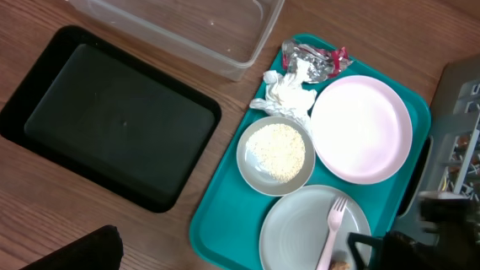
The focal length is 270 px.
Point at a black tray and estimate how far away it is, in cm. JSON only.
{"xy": [102, 114], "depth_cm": 42.6}
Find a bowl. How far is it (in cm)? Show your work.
Position in the image: (263, 182)
Edges: (247, 128), (303, 184)
Size in pixels = √((303 - 247)² + (184 - 128)²) = 79 px
True size ≈ 12.3 cm
Distance from the camera = focal length × true size / size in pixels = 270 × 12.3 / 79 = 42.0 cm
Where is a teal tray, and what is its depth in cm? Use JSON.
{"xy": [235, 207], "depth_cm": 44.0}
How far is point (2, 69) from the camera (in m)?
0.415
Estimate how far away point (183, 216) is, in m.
0.430
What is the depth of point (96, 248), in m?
0.080
